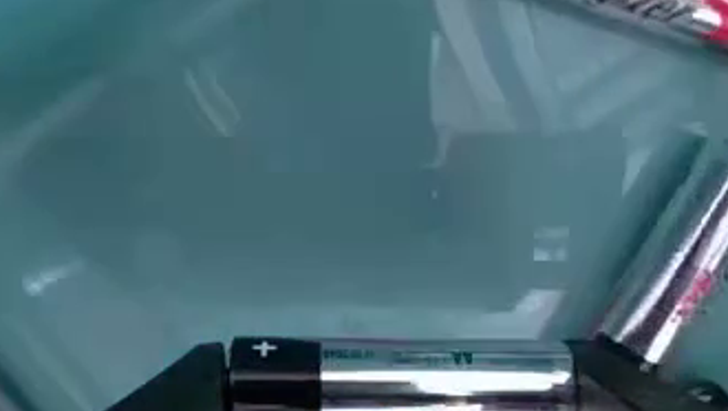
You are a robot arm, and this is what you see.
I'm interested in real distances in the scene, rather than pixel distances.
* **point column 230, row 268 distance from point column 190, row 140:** 0.023 m.
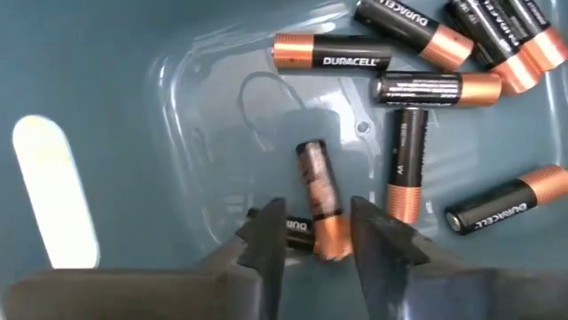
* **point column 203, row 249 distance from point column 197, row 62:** 0.087 m.
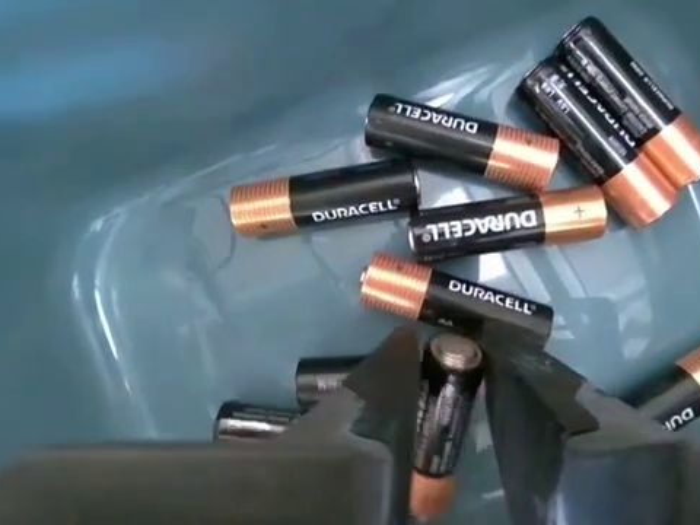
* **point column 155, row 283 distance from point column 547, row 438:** 0.111 m.
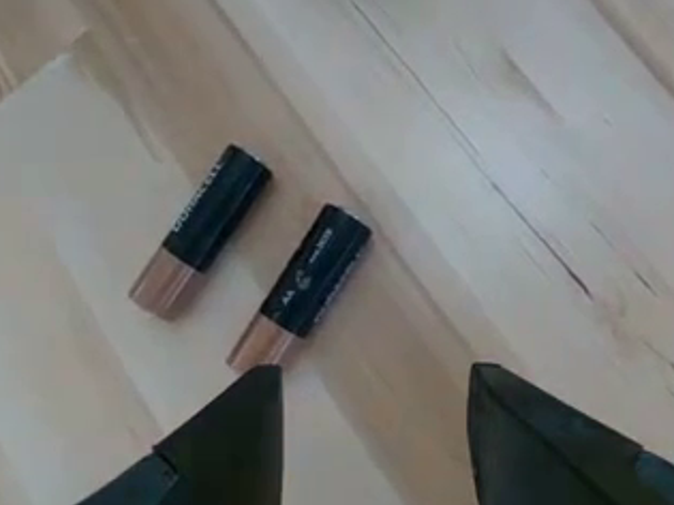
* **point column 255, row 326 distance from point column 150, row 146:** 0.063 m.
